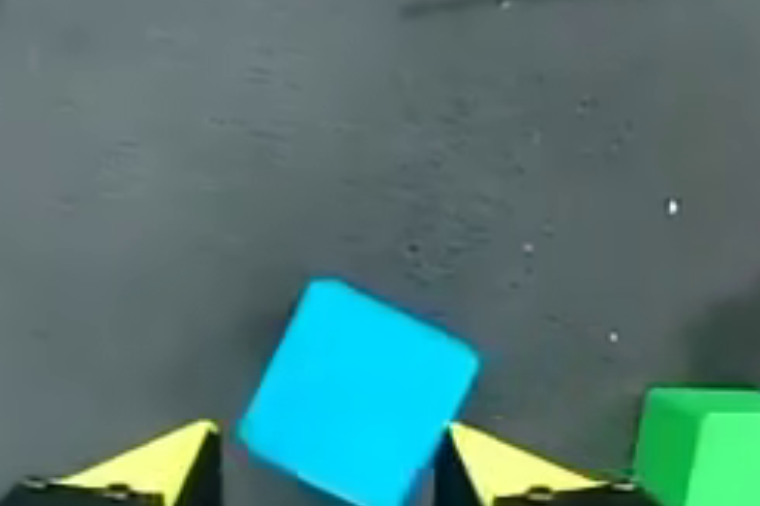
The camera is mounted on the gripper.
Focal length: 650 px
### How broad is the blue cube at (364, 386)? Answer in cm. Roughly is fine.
Around 3 centimetres across.

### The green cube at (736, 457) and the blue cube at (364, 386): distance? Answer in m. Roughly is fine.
Somewhere around 0.07 metres.

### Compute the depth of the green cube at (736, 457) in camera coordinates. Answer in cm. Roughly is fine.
Maybe 9 centimetres.

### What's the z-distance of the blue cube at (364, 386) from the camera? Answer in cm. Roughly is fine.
Approximately 10 centimetres.

